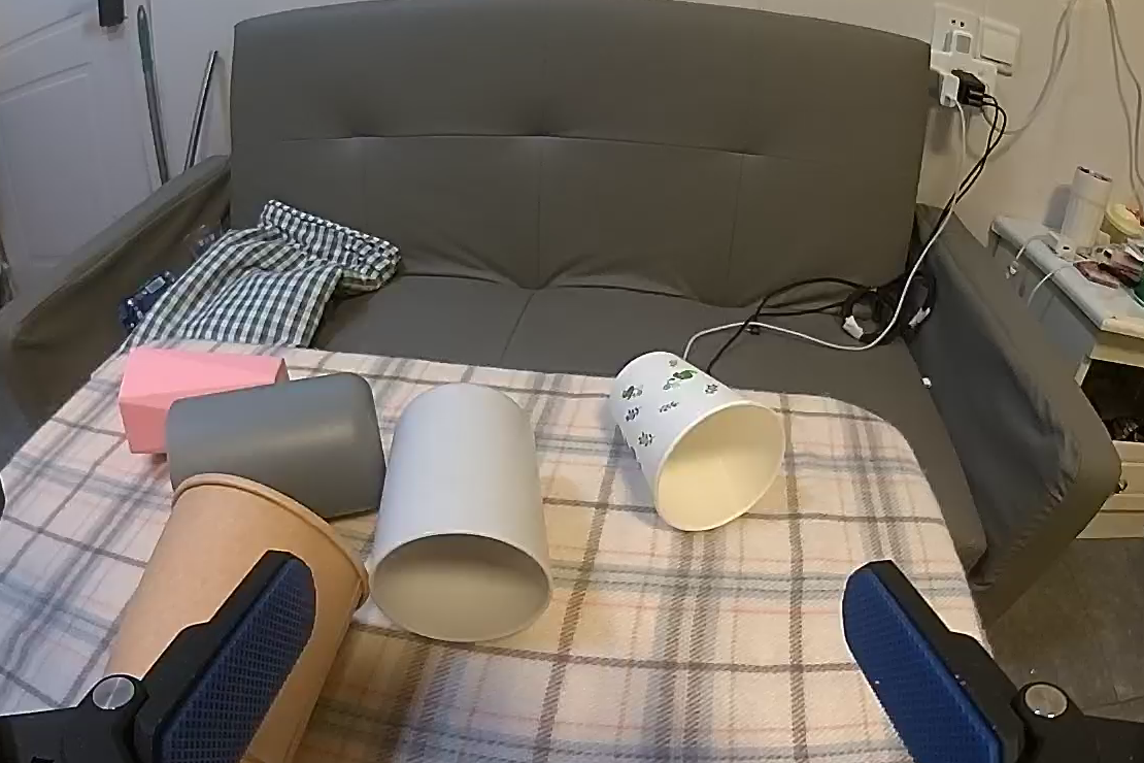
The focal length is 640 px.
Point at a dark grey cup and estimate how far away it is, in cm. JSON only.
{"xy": [272, 441], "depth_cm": 26.1}
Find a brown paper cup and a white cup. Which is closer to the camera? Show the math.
Brown paper cup: at (208, 552), depth ~ 17.9 cm
White cup: at (465, 508), depth ~ 22.3 cm
Comparison: 17.9 < 22.3
Closer to the camera: brown paper cup
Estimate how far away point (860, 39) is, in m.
0.764
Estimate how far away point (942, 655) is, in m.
0.073
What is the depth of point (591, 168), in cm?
89.7
